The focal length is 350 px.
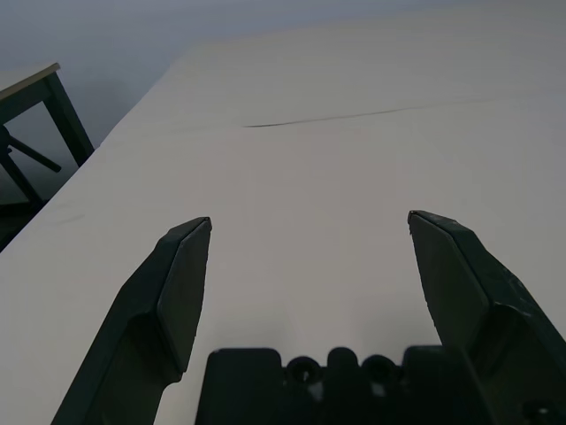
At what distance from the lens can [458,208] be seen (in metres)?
0.26

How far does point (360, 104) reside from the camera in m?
0.45

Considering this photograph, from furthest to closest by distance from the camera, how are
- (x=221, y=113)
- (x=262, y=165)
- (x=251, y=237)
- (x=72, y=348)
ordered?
(x=221, y=113)
(x=262, y=165)
(x=251, y=237)
(x=72, y=348)

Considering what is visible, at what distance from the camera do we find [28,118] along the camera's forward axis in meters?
1.51

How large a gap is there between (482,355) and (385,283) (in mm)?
131

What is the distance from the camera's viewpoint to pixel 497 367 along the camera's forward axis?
7.7cm

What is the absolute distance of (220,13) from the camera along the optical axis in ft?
3.54

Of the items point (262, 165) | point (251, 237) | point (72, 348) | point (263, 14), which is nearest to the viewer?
point (72, 348)

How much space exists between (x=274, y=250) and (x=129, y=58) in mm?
1338

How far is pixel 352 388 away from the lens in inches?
2.41

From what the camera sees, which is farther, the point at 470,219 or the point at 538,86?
the point at 538,86

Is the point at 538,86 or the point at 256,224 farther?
the point at 538,86

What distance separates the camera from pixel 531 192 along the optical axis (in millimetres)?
262

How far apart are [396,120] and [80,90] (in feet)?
4.78

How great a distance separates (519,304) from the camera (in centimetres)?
7.4

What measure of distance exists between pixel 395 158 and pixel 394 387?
29.1cm

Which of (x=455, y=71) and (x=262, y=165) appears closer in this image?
(x=262, y=165)

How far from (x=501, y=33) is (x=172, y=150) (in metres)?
0.62

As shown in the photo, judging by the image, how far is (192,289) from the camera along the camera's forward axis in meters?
0.10

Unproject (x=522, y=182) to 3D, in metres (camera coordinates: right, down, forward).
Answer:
(0.187, -0.024, 0.272)

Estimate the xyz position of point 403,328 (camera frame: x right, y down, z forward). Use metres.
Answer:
(0.064, 0.061, 0.184)

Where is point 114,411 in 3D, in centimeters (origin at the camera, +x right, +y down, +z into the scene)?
(-3.3, 3.8, 6.8)

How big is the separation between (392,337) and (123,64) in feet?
4.79
